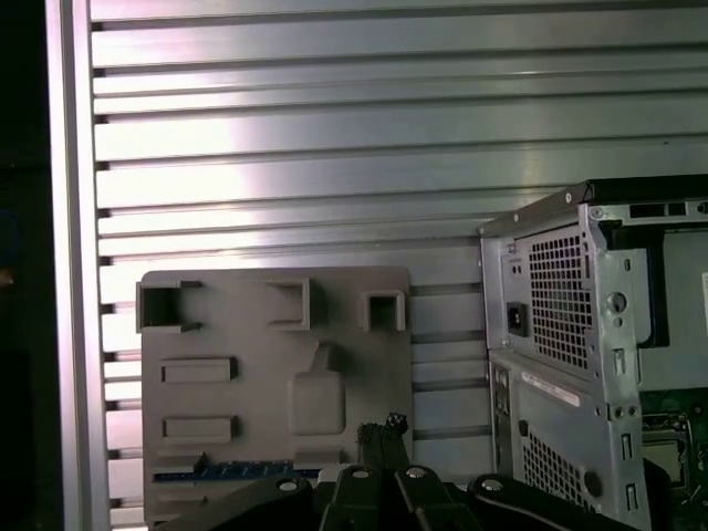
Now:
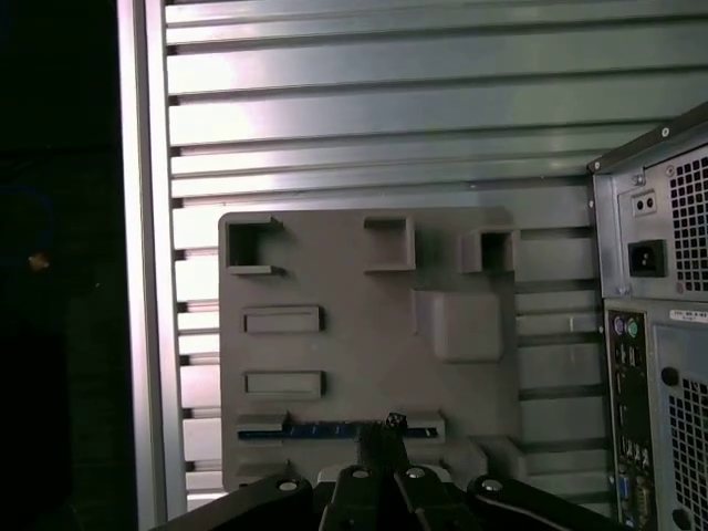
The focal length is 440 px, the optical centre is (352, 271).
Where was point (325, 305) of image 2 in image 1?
[237, 356]
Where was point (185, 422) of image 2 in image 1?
[110, 462]
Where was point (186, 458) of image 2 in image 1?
[111, 496]
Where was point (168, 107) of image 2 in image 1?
[96, 172]
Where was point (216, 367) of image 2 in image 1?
[139, 413]
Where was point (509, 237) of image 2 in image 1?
[395, 300]
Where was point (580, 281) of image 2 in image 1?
[471, 332]
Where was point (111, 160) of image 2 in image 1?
hidden
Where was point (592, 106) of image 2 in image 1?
[483, 174]
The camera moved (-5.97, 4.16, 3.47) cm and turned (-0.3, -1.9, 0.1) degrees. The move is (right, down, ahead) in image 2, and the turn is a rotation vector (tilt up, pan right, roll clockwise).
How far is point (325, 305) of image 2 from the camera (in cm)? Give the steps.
Same point in image 1: (237, 356)
Lens distortion: small
Corrected for the turn = (237, 356) rotated by (0.3, 1.9, -0.1) degrees = (253, 353)
Disparity in x = 253 − 325 = -72 px
Pixels from centre = 253 − 352 = -99 px
Depth = (focal length × move right − pixels from centre × move ahead) ÷ disparity = (440 × (-5.97) − (-99) × 3.47) ÷ (-72) = (-2626.8 − (-343.53)) ÷ (-72) = -2283.27 ÷ (-72) = 31.7 cm
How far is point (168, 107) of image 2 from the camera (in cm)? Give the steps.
Same point in image 1: (96, 172)
Lens distortion: small
Corrected for the turn = (96, 172) rotated by (0.3, 1.9, -0.1) degrees = (115, 172)
Disparity in y = 172 − 107 = 65 px
Pixels from centre = 172 − 271 = -99 px
Depth = (focal length × move down − pixels from centre × move ahead) ÷ disparity = (440 × 4.16 − (-99) × 3.47) ÷ 65 = (1830.4 − (-343.53)) ÷ 65 = 2173.93 ÷ 65 = 33.4 cm
